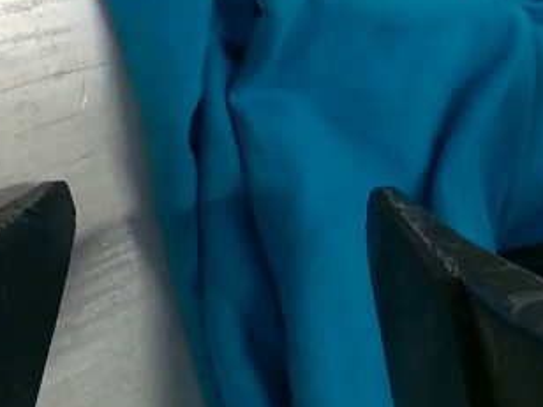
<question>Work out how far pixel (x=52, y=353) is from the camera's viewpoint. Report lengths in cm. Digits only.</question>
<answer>15.8</answer>
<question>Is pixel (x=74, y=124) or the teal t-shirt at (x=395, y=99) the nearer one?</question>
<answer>pixel (x=74, y=124)</answer>
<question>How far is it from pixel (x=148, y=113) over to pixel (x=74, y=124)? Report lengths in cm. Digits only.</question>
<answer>1.7</answer>
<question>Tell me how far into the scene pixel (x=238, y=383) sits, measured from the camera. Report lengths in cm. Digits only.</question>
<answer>17.3</answer>
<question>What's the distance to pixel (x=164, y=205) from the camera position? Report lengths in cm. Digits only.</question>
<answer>16.6</answer>
